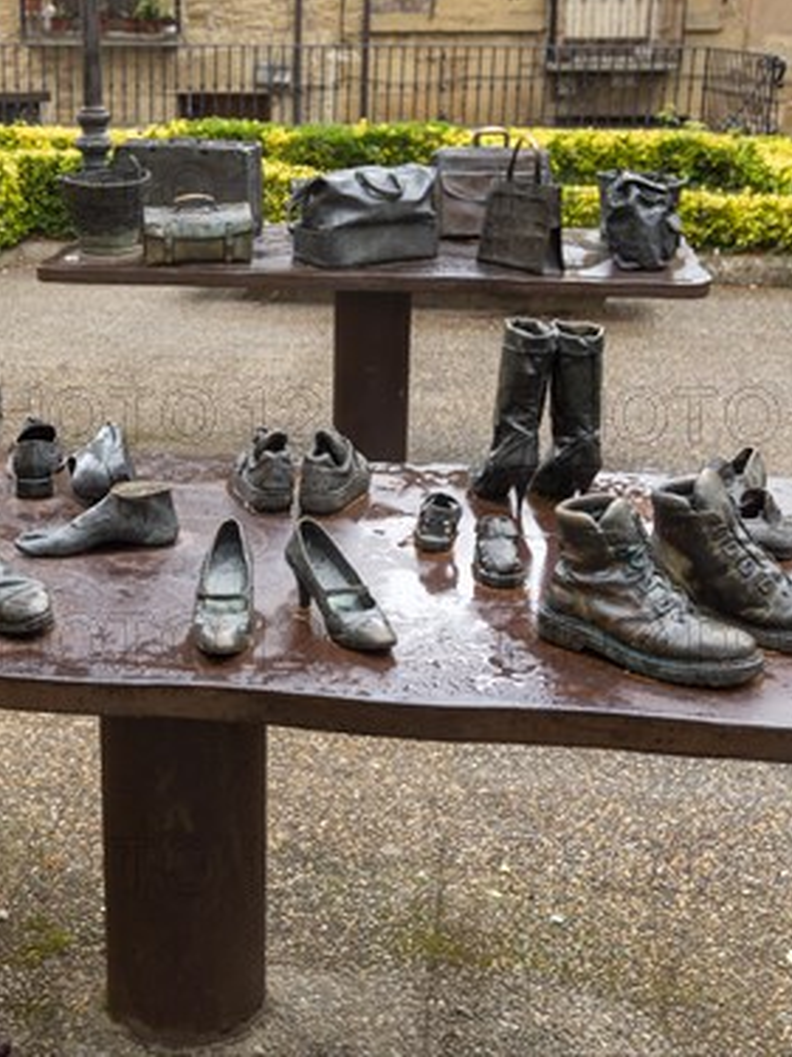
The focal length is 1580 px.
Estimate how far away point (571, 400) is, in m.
3.350
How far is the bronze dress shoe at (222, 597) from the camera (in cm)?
268.9
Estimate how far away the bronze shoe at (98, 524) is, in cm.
303.9
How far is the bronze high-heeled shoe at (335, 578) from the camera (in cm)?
269.7
